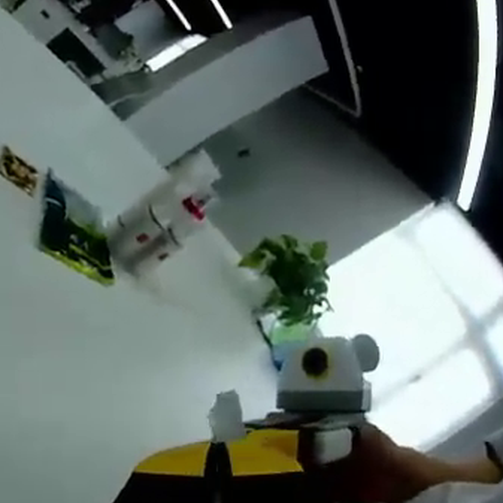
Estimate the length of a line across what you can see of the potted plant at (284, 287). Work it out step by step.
Actual size ≈ 39.0 cm
Endpoints: (282, 235), (286, 332)
Size in pixels = sqrt((286 - 282)^2 + (332 - 235)^2) = 97 px
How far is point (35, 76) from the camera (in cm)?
47.7
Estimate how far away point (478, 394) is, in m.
1.671
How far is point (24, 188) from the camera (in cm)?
30.4
